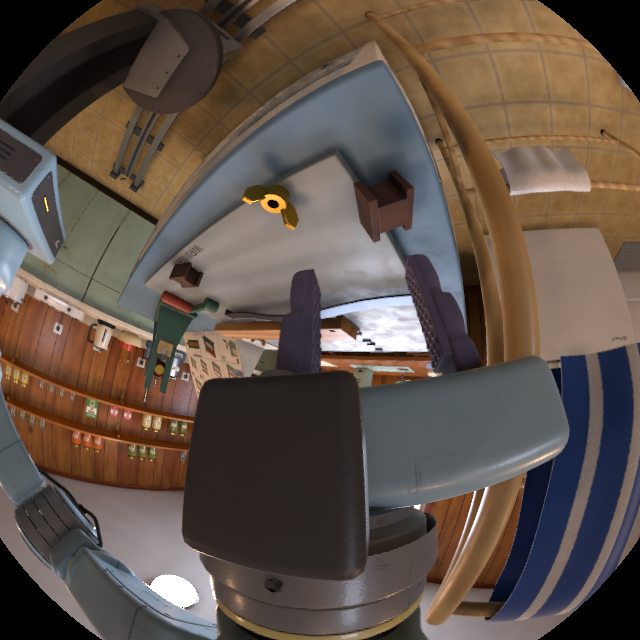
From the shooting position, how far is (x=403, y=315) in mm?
306

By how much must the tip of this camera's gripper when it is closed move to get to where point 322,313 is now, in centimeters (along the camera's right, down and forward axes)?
(0.4, 1.2, 17.7)

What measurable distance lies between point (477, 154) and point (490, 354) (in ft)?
0.68

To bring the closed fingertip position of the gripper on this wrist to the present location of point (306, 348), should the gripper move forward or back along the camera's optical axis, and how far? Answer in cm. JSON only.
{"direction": "back", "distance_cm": 3.3}

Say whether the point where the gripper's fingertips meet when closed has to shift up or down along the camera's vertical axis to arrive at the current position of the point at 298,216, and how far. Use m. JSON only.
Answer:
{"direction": "up", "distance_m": 0.059}

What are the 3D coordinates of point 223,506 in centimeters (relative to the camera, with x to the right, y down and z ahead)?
(-1.5, 2.9, 2.6)

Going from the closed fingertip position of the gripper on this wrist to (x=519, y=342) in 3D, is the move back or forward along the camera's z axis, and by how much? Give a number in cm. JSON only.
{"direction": "back", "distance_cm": 1.9}

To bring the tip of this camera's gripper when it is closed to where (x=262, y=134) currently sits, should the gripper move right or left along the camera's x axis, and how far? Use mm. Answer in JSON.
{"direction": "left", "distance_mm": 35}

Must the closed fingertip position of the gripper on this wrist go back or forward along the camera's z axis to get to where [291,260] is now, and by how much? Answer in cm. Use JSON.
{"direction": "forward", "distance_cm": 11.2}

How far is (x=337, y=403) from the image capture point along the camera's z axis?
3.4 centimetres

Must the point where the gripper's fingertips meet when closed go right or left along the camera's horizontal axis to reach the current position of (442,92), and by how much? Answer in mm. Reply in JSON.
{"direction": "right", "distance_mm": 125}

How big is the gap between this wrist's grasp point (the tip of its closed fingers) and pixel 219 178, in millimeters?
120

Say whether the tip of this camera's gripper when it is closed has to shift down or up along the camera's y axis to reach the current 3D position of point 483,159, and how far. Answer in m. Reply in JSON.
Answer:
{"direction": "up", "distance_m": 0.099}

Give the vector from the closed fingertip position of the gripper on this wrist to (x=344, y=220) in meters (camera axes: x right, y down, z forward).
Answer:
(0.019, -0.054, 0.046)

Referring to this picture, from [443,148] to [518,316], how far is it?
863mm

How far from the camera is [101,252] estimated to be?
3.495 ft

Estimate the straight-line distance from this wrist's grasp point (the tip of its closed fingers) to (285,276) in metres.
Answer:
0.15

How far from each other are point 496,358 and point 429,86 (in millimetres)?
316

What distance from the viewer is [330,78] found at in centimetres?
17.0

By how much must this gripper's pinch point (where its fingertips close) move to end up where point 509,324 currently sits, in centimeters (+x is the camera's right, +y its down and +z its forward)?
(11.3, 2.3, -1.1)
